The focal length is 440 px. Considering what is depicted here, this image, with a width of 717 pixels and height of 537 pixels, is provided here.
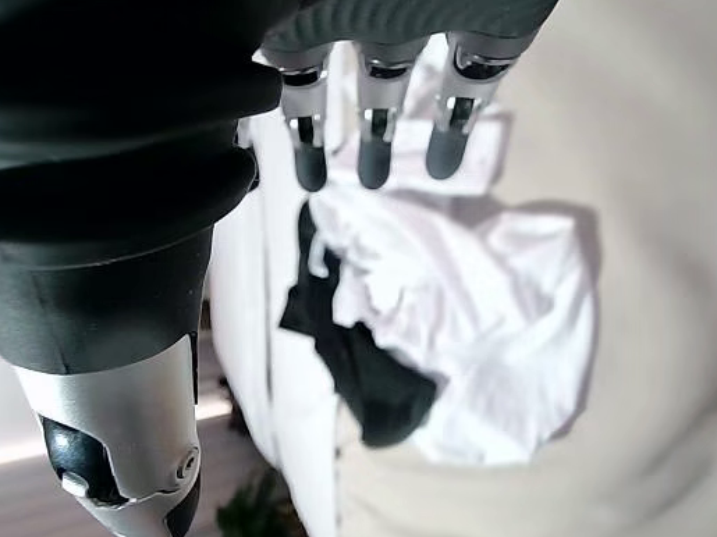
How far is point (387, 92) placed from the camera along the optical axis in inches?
5.37

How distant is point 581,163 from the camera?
37.2 centimetres

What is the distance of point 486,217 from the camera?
0.439 metres

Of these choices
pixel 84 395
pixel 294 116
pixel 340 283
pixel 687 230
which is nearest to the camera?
pixel 84 395

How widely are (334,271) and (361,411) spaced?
186mm

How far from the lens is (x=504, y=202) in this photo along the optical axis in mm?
422

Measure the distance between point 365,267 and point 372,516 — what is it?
16.54 inches

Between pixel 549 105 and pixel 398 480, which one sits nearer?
pixel 549 105

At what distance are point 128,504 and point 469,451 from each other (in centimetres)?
47.9

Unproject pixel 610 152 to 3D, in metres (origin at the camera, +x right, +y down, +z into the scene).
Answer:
(0.187, -0.086, 0.359)

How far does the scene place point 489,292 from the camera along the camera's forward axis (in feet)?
1.445

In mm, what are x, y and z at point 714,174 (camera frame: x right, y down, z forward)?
(244, -64, 335)

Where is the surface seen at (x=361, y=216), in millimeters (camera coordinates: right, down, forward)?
(4, -62, 523)

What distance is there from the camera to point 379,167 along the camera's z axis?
6.62 inches

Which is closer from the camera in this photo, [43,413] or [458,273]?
[43,413]

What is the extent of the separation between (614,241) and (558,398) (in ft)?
0.495

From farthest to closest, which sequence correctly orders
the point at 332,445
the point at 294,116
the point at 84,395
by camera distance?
the point at 332,445 > the point at 294,116 > the point at 84,395

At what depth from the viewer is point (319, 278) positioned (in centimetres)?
59.9

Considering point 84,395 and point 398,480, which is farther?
point 398,480

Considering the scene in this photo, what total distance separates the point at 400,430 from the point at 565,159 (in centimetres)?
29.4

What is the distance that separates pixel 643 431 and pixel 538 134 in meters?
0.276

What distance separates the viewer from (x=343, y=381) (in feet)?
1.684

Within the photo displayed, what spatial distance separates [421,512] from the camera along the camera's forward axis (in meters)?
0.577
